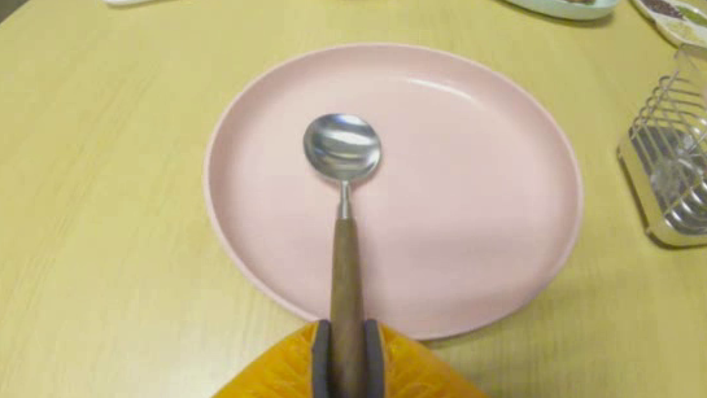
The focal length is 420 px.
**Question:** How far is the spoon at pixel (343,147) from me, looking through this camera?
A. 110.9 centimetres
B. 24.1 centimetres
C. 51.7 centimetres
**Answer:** B.

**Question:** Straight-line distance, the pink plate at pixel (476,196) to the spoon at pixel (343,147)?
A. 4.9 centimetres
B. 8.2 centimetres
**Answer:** B.

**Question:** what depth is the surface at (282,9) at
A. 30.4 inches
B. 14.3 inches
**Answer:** B.

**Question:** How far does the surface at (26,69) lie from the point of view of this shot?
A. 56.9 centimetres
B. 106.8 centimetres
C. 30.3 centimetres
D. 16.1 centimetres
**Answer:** C.

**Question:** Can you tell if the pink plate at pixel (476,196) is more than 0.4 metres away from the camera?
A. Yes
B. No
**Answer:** B.

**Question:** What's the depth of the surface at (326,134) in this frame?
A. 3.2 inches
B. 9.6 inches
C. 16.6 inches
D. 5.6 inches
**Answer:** B.

